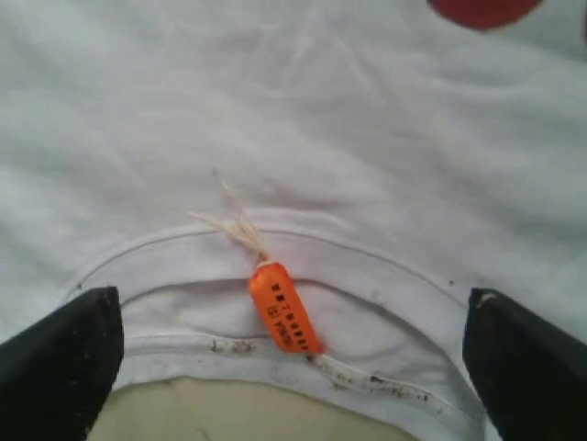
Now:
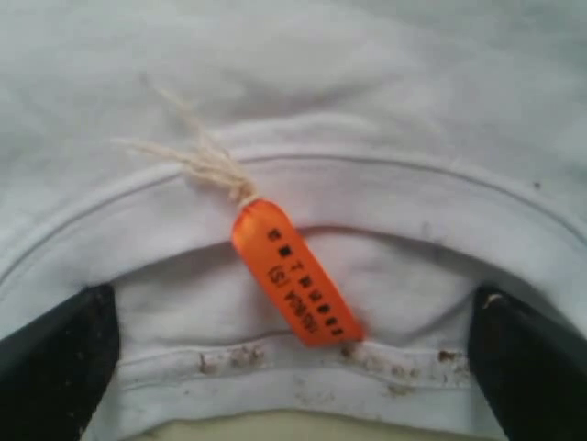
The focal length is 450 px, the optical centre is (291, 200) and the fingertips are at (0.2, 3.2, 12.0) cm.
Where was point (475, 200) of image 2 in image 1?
[410, 284]
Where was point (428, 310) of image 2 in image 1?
[368, 346]
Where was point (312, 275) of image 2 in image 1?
[295, 313]
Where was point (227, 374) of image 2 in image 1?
[228, 355]
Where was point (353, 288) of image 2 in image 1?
[321, 321]
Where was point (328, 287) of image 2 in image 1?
[304, 319]
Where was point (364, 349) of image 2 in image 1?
[321, 359]
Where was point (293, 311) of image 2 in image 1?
[278, 332]
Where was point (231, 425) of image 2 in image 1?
[224, 387]
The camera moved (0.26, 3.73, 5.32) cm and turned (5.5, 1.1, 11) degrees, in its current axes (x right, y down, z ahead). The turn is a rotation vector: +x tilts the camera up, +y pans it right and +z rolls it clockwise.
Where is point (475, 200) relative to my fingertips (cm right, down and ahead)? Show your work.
Match in image 1: (410, 284)
Lens distortion: small
With the camera's turn undone = (410, 284) rotated by (-5.5, -1.1, -11) degrees = (421, 305)
Disparity in y = 305 - 200 = 105 px
Pixels from centre = 305 - 200 = 105 px
Depth = (focal length × move down - pixels from centre × move ahead) / disparity = (450 × 3.73 - 105 × 5.32) / 105 = (1678.5 - 558.6) / 105 = 1119.9 / 105 = 10.7 cm
Right of the camera = (x - centre x) × depth / focal length = (475 - 291) × 10.7 / 450 = 4.4 cm
Down from the camera = (y - centre y) × depth / focal length = (200 - 200) × 10.7 / 450 = 0.0 cm
From the fingertips = (right, down, depth) - fingertips = (4.4, 0.0, 10.7) - (0.2, 3.2, 12.0) = (4.2, -3.2, -1.3) cm
Is that point where the fingertips would close? no
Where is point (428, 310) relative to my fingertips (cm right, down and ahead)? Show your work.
Match in image 1: (368, 346)
Lens distortion: small
With the camera's turn undone = (368, 346) rotated by (-5.5, -1.1, -11) degrees = (393, 377)
Disparity in y = 377 - 310 = 67 px
Pixels from centre = 377 - 200 = 177 px
Depth = (focal length × move down - pixels from centre × move ahead) / disparity = (450 × 3.73 - 177 × 5.32) / 67 = (1678.5 - 941.64) / 67 = 736.86 / 67 = 11.0 cm
Right of the camera = (x - centre x) × depth / focal length = (428 - 291) × 11.0 / 450 = 3.3 cm
Down from the camera = (y - centre y) × depth / focal length = (310 - 200) × 11.0 / 450 = 2.7 cm
From the fingertips = (right, down, depth) - fingertips = (3.3, 2.7, 11.0) - (0.2, 3.2, 12.0) = (3.1, -0.5, -1.0) cm
Is that point where the fingertips would close? maybe
